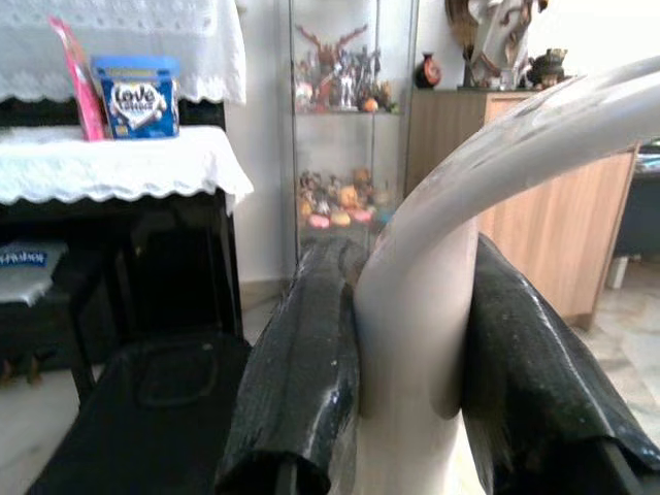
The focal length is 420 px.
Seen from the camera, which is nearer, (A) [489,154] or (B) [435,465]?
(A) [489,154]

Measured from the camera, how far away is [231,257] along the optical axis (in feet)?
3.686

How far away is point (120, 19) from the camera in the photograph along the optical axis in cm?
99.1

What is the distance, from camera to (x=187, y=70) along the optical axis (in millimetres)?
1060

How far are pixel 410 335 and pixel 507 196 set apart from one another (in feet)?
0.084

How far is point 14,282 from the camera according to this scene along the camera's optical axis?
84.7 cm

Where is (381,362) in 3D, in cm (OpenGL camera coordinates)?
(0.8, -2.1, -6.9)

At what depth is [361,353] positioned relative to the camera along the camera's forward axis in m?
0.070

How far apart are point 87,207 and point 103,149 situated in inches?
5.12

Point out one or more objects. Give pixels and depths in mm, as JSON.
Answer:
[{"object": "pale handle", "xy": [413, 331], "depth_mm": 65}]

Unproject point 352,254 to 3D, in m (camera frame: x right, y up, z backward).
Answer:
(0.003, -0.003, -0.075)

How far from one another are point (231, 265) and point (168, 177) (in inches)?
12.80

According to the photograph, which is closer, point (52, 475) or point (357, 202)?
point (52, 475)

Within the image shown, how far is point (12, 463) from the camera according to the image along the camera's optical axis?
98.0 cm

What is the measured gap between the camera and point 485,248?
73 millimetres

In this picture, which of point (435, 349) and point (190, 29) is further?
point (190, 29)

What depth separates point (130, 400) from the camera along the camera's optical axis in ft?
2.917

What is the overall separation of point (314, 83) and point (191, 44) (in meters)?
0.400
